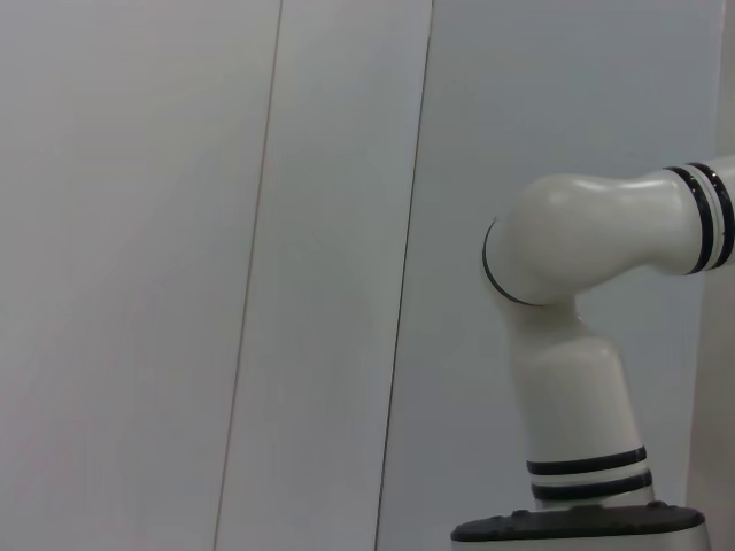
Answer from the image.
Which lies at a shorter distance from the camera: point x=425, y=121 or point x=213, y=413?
Point x=213, y=413.

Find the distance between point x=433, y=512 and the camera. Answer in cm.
~95.1 cm.

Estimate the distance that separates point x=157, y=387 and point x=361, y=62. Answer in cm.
~46.1 cm.

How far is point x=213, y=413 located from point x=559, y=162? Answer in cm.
~56.8 cm.

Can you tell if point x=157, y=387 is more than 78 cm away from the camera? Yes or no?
No.

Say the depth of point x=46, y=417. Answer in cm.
~47.4 cm.

